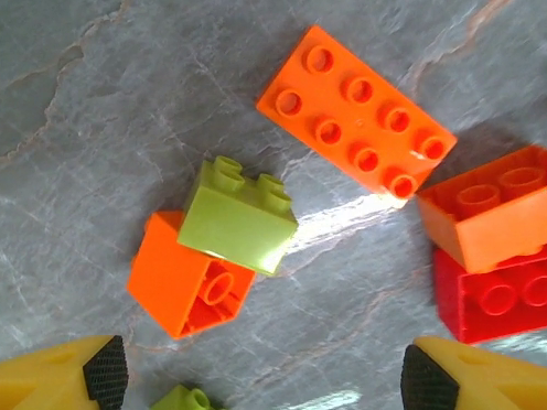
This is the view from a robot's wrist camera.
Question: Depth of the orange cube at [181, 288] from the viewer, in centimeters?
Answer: 13.5 cm

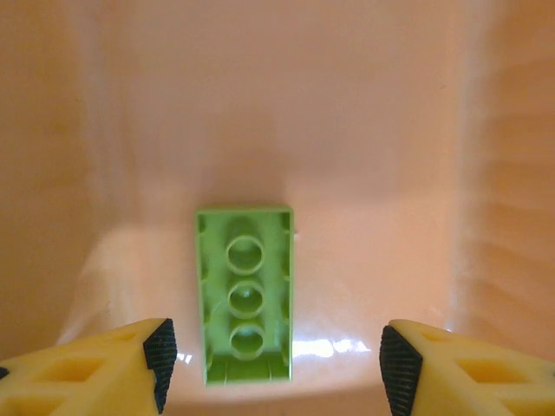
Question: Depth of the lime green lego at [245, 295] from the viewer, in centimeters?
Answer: 12.1 cm

